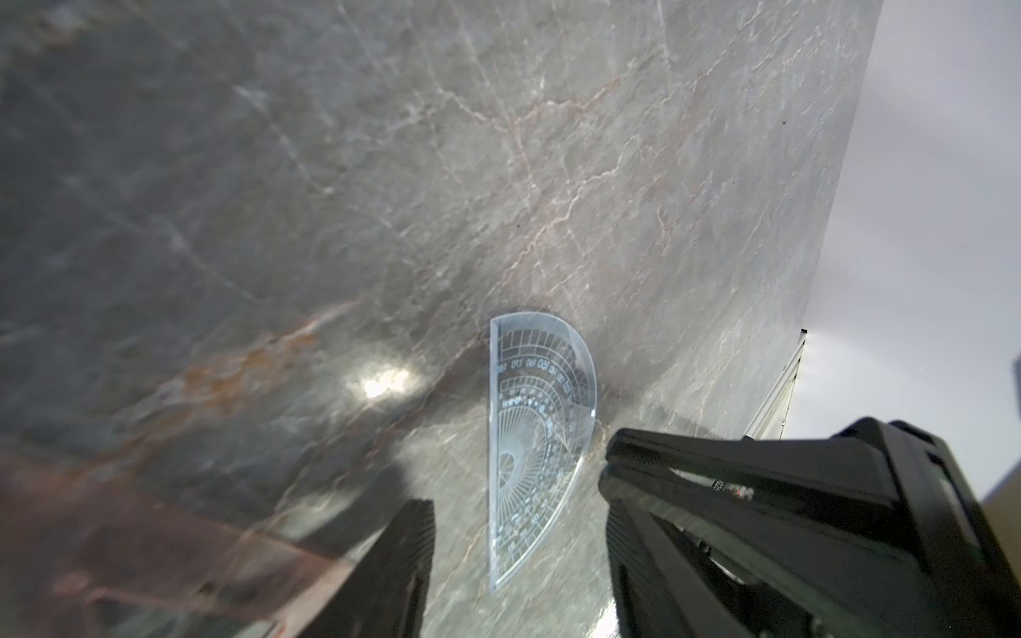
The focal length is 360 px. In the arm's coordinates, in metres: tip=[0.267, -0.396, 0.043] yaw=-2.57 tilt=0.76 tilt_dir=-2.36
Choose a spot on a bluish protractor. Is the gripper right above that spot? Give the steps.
Bluish protractor: at (538, 441)
Going straight down, the gripper lands at: (463, 469)
Gap right in the picture: about 0.033 m
Gap up in the picture: about -0.007 m (measured in the arm's xy plane; from this camera angle, the point appears above the landing spot)
Picture right, in the arm's axes = (cos(yaw), sin(yaw)) = (cos(-2.57), sin(-2.57)) = (-0.841, -0.541)
Picture up, in the arm's axes = (-sin(yaw), cos(yaw)) = (0.541, -0.841)
Move = gap right * picture right + gap up * picture up = 0.033 * (-0.841, -0.541) + (-0.007) * (0.541, -0.841) = (-0.032, -0.012) m
Goal = tip + move = (0.267, -0.396) + (-0.032, -0.012) = (0.235, -0.408) m
Length of the move = sqrt((-0.032)^2 + (-0.012)^2) = 0.034 m
Lined up (within 0.02 m)? 0.034 >= 0.02, so no
